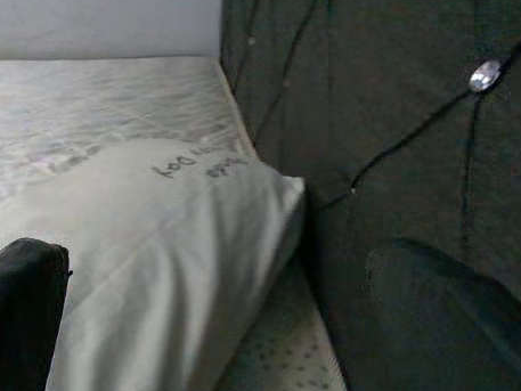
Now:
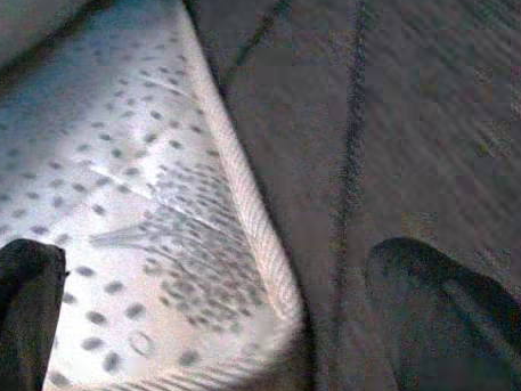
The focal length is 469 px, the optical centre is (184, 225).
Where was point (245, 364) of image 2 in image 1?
out of view
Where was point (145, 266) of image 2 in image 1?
out of view
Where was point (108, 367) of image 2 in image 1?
out of view
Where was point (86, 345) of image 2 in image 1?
out of view
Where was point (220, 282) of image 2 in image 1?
out of view
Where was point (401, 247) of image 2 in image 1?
on the gripper
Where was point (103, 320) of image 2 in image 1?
out of view
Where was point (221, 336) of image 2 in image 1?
out of view
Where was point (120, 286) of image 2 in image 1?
out of view
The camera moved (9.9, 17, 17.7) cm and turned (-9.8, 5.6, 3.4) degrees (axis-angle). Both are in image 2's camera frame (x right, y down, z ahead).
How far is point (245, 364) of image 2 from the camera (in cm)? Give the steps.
Same point in image 1: out of view, so can't triangulate
Depth by eye ≈ 17.7 cm
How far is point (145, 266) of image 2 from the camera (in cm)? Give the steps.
Same point in image 1: out of view, so can't triangulate
Depth by eye ≈ 20.7 cm
